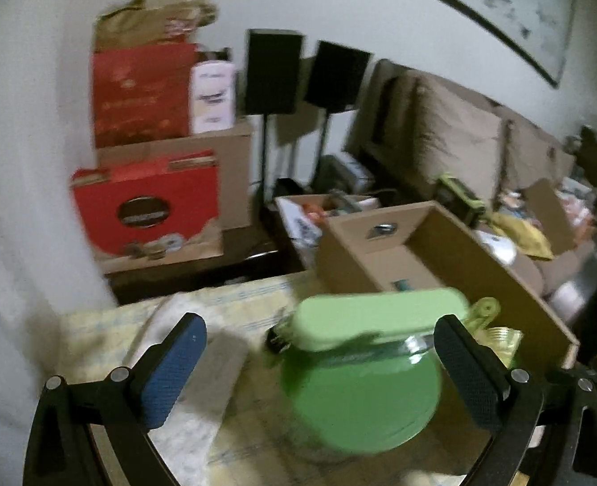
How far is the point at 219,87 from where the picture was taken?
51.5 cm

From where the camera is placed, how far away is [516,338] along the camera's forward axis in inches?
10.94

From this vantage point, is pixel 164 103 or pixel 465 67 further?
pixel 465 67

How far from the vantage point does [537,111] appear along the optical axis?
1240 mm

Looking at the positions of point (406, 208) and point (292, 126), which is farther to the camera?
point (292, 126)

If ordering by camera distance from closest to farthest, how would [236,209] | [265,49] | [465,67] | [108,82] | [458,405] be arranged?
[458,405] < [108,82] < [265,49] < [236,209] < [465,67]

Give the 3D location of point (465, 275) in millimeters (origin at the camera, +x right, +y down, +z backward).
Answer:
(279, 56, -400)

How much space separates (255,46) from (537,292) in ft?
4.139

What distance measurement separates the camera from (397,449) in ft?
0.706

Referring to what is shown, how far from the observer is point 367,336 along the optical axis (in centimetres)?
12.5

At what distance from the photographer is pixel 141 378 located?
0.067 meters

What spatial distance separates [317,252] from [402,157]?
734 millimetres

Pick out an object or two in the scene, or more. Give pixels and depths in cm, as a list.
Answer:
- tin (375, 316): 13.0 cm
- canister (366, 396): 13.6 cm

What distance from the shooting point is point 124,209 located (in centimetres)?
46.1

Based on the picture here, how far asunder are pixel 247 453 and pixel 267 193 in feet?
2.931

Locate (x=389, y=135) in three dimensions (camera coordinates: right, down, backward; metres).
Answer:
(0.346, -0.416, -0.963)

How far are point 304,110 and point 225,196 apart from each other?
53.9cm

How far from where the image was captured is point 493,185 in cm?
99.2
